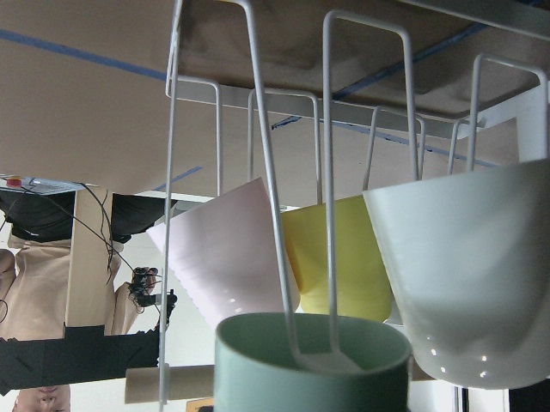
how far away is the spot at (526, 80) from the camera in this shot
Approximately 252mm
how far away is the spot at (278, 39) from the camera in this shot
Approximately 210mm
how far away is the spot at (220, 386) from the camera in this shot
Approximately 130mm
